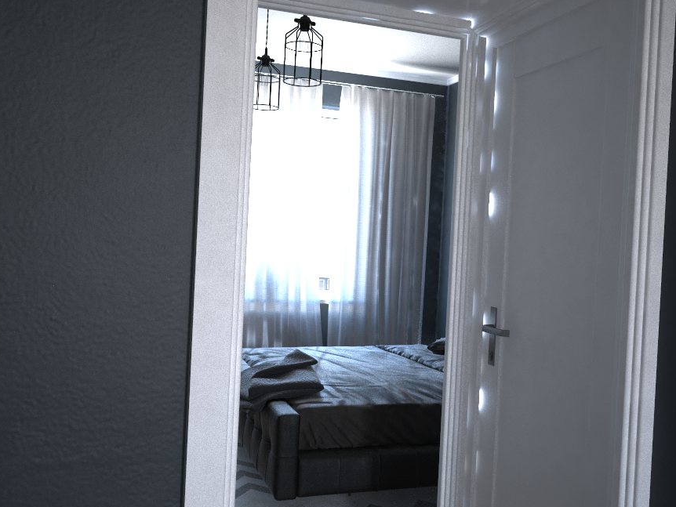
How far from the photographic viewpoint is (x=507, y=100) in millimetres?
2463

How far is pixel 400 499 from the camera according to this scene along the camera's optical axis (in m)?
3.75

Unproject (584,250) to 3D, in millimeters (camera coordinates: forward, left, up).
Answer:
(2040, -729, 9)

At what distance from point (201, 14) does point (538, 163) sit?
4.29 ft

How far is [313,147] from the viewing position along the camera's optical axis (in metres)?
6.13

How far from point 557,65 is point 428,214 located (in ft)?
15.1

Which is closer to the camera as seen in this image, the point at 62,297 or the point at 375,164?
the point at 62,297

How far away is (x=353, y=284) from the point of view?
6340 mm

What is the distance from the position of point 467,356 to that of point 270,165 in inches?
150

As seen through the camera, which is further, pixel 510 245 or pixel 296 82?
pixel 296 82

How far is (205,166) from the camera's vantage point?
4.44ft

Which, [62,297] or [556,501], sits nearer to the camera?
[62,297]

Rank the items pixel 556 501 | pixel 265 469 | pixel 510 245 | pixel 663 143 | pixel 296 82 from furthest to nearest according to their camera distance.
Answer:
pixel 296 82, pixel 265 469, pixel 510 245, pixel 556 501, pixel 663 143

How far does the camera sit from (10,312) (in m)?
1.29

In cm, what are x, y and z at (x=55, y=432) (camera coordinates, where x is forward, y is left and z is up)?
(132, 53, -34)

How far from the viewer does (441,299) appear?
267 inches

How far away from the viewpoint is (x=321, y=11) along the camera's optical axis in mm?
2424

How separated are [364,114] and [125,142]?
507 cm

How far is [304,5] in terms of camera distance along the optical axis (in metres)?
2.39

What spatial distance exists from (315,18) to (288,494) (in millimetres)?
3385

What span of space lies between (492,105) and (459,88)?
15 centimetres

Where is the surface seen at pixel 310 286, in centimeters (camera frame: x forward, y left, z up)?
(614, 24, -29)

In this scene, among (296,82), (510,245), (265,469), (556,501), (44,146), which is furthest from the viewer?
(296,82)
